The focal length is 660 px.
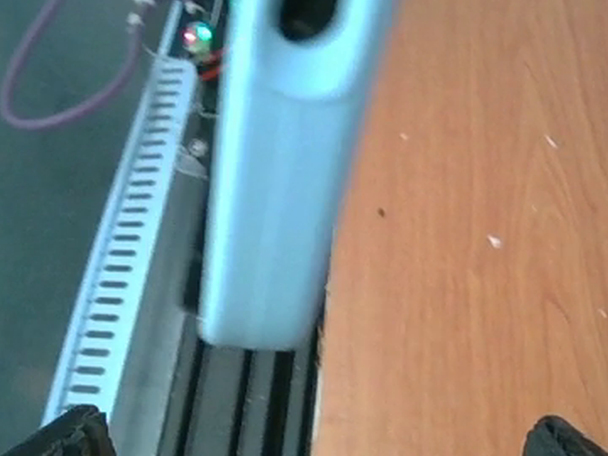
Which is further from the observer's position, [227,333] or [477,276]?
[477,276]

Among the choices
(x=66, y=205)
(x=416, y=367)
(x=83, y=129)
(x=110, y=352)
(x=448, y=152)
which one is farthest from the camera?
(x=83, y=129)

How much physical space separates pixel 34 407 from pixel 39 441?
1.113 ft

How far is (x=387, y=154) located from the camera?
1.422ft

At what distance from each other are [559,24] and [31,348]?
416mm

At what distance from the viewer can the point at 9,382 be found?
0.397 metres

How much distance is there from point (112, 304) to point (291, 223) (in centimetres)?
36.6

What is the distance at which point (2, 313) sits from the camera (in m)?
0.421

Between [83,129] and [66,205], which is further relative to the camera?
[83,129]

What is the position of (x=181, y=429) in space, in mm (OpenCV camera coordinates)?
(-67, 111, 367)

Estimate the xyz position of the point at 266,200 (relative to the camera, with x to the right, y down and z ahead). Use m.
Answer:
(-0.004, -0.003, 0.066)

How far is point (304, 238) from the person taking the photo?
0.069m

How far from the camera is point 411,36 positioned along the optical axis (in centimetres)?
48.0

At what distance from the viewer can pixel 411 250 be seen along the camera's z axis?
15.65 inches

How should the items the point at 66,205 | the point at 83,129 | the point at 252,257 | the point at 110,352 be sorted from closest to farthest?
the point at 252,257 → the point at 110,352 → the point at 66,205 → the point at 83,129

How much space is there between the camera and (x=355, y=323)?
1.250 feet

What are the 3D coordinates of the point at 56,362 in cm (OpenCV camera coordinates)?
(-14.8, 8.1, 39.9)

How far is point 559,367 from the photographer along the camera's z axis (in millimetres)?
351

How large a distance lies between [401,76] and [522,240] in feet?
0.488

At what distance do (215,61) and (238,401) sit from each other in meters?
0.242

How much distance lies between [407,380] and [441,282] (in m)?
0.061

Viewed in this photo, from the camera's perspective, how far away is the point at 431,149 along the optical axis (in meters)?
0.430

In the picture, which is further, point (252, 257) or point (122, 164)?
point (122, 164)
